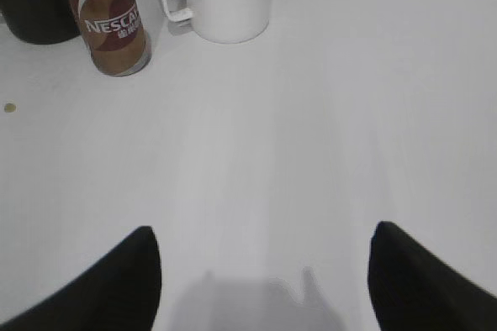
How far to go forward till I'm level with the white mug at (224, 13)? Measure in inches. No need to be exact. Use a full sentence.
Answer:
Measured along the approach axis, the fingertips are short of the white mug at (224, 13) by 13 in.
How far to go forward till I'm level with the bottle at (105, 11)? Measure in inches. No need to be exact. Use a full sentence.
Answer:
Measured along the approach axis, the fingertips are short of the bottle at (105, 11) by 11 in.
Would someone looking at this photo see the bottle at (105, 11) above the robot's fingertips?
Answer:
Yes.
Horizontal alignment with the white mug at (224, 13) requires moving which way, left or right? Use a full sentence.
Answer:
The side of the gripper that the white mug at (224, 13) is on is the left.
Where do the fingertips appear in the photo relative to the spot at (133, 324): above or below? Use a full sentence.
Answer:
In the photo, the fingertips are above the spot at (133, 324).
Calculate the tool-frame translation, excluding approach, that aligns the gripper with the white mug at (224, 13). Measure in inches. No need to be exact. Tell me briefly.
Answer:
Move the gripper 1 in left and 2 in up.
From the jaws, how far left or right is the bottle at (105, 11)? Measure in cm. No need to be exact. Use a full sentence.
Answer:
The side offset from the fingertips to the bottle at (105, 11) works out to 13 cm left.
